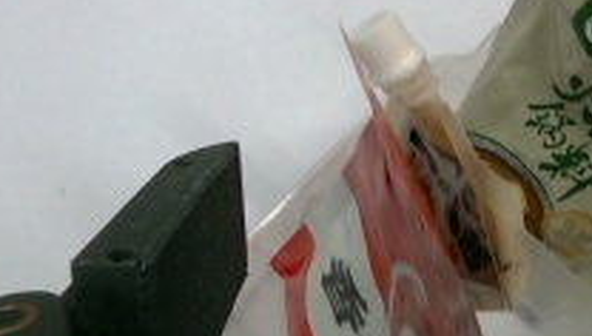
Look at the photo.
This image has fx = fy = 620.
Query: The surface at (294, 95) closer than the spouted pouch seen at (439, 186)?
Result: No.
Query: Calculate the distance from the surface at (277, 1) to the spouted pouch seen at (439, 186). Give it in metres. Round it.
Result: 0.19
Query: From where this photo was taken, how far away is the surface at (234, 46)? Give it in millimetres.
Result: 357
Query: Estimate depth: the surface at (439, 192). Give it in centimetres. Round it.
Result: 23
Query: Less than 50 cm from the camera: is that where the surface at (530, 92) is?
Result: Yes.
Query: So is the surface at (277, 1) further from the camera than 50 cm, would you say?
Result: No.
